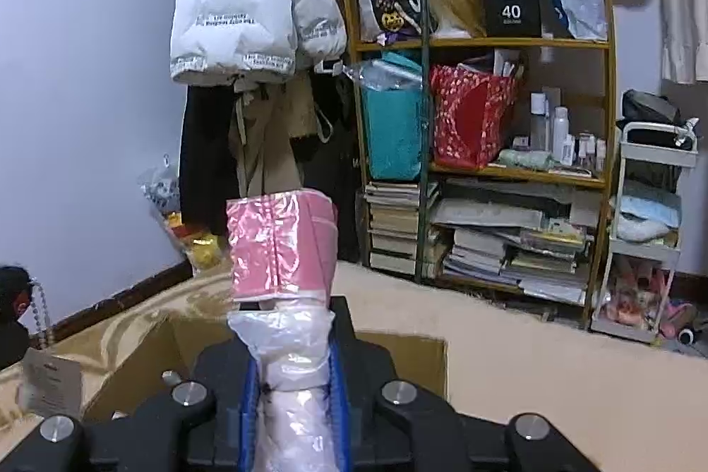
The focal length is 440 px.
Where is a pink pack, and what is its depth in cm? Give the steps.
Position in the image: (280, 236)
Edge pixels: (282, 192), (282, 298)
Size in the image = 298 - 192 = 106 px
Real size ≈ 2.8 cm
Depth = focal length × real size / size in the image = 440 × 2.8 / 106 = 11.6 cm
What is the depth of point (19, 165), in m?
1.058
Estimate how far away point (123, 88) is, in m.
1.257
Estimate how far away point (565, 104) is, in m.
1.010
